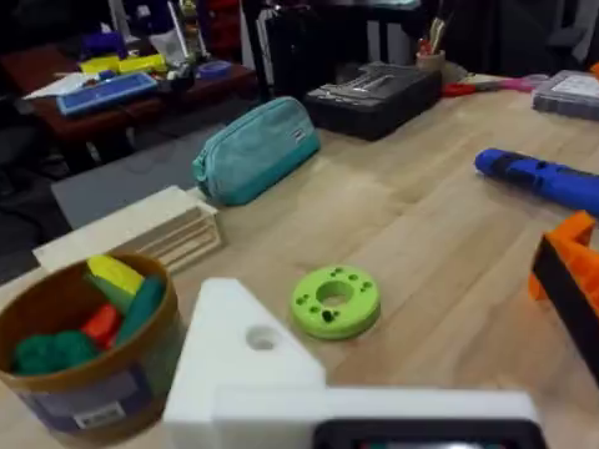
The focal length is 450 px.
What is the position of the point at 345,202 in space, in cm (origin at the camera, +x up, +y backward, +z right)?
(3.0, -62.4, 6.3)

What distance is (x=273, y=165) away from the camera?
689mm

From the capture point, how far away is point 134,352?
330mm

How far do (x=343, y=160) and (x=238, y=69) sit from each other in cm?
107.3

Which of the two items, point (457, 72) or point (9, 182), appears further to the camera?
point (9, 182)

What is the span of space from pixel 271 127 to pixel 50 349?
442mm

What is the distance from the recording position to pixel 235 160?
2.111ft

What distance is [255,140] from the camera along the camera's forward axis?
669 millimetres

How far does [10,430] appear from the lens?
39.5cm

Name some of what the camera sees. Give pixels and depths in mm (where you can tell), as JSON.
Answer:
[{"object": "blue screwdriver", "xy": [563, 187], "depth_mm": 523}, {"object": "teal pouch", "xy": [258, 149], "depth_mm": 672}, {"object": "bright green disc", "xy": [335, 301], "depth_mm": 462}, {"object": "bare white empty holder", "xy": [243, 356]}, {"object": "bucket", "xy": [75, 362]}]

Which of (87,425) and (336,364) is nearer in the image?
(87,425)

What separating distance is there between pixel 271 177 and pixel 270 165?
0.73 inches

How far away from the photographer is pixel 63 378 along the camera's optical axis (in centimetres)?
30.9

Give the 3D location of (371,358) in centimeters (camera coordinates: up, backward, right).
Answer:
(-11.9, -39.9, 6.4)

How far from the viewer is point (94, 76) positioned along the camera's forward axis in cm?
176.1

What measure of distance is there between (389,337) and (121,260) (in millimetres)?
253

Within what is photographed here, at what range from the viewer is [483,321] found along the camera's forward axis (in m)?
0.415

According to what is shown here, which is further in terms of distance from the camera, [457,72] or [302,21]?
[302,21]
